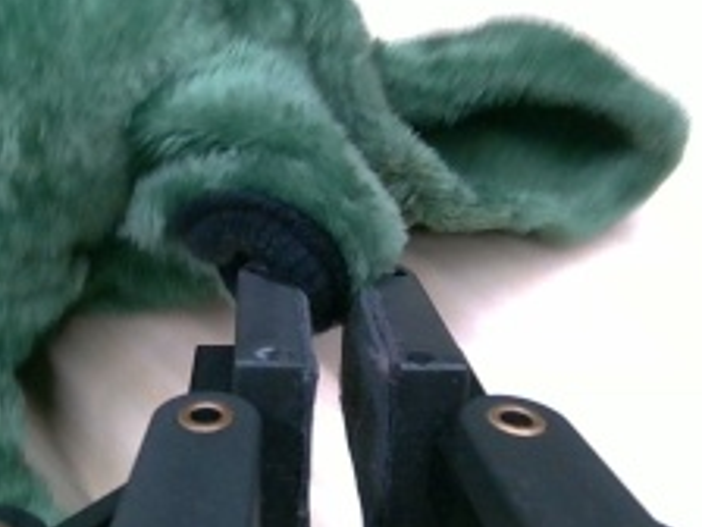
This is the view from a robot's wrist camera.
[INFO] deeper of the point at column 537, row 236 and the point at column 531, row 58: The point at column 537, row 236.
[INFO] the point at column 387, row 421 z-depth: 0.08 metres.
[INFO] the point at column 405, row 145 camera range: 0.15 metres.
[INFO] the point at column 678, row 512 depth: 0.17 metres.
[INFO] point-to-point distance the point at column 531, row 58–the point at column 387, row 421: 0.13 metres.
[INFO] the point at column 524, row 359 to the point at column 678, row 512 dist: 0.05 metres.
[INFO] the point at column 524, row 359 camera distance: 0.19 metres.
